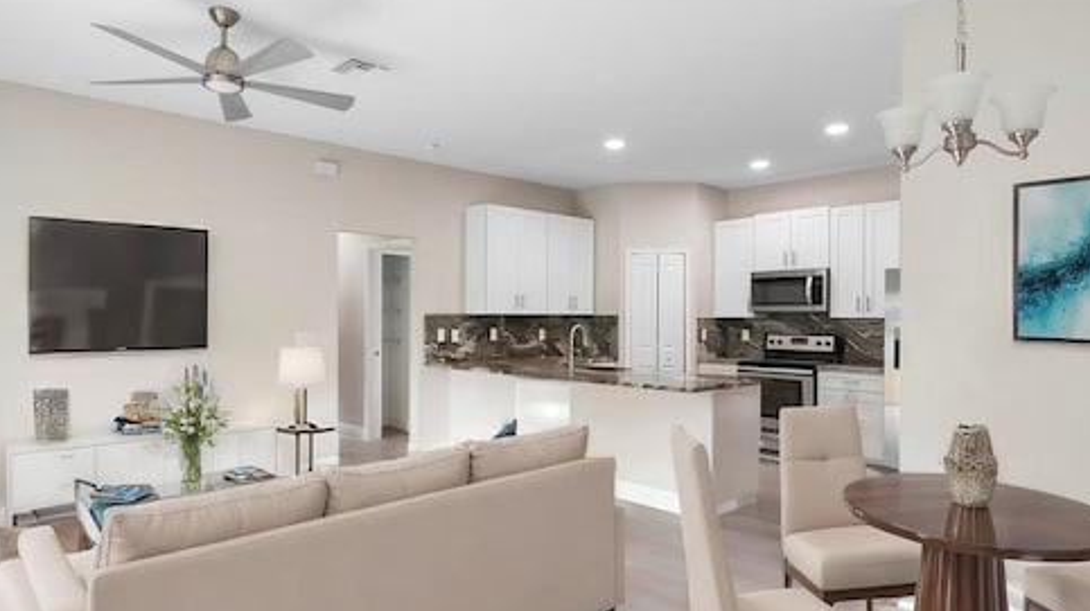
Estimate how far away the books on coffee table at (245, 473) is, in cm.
410.0
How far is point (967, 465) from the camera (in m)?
2.04
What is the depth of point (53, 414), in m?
4.60
